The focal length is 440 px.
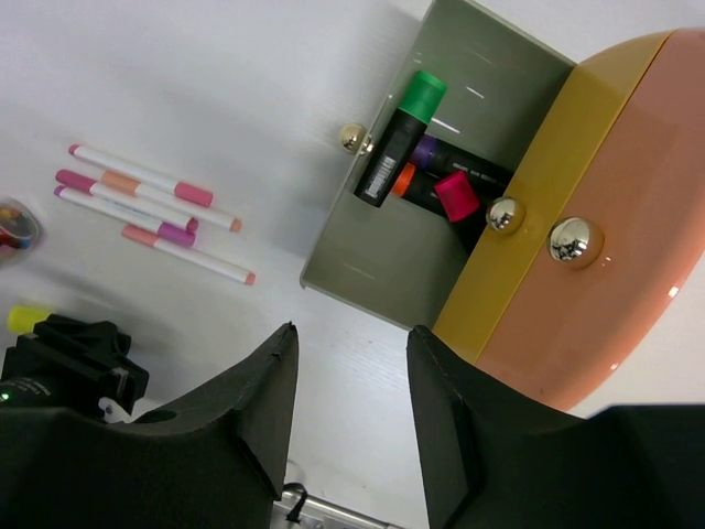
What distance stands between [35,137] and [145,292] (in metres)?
0.16

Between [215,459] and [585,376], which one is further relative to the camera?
[585,376]

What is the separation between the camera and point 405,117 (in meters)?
0.32

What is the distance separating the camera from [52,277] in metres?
0.39

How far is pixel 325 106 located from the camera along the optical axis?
365 millimetres

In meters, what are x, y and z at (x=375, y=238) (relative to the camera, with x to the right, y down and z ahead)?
(0.013, -0.028, 0.394)

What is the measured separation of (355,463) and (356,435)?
0.03m

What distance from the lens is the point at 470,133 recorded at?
348 mm

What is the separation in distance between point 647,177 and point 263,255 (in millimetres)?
303

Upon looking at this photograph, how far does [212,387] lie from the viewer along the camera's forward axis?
3.59 inches

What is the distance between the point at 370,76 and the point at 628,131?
0.733 feet

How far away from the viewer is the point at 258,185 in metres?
0.38

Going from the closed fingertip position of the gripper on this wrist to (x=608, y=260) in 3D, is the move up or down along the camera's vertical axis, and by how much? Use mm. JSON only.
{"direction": "up", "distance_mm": 25}

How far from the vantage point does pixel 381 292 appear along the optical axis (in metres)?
0.34

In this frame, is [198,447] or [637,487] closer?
[637,487]

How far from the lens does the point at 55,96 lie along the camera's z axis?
355mm

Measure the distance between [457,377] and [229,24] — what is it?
0.36 metres

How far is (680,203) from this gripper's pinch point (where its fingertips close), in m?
0.13

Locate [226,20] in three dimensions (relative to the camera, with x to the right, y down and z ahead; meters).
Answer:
(-0.108, -0.201, 0.346)

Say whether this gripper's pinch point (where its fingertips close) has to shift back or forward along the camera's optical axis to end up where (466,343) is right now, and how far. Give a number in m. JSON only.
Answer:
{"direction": "forward", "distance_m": 0.109}

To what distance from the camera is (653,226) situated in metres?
0.16

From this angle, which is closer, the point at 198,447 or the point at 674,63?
the point at 198,447

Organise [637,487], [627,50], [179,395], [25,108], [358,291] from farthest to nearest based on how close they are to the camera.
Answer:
[179,395], [25,108], [358,291], [627,50], [637,487]

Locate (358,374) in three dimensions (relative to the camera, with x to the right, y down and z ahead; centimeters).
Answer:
(-0.2, 10.3, 43.1)

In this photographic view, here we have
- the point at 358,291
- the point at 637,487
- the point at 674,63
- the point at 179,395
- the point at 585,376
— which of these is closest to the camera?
the point at 637,487

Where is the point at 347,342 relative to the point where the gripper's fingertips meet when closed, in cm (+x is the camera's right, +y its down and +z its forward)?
(-1.0, 4.8, 27.3)

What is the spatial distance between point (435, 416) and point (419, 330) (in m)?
0.04
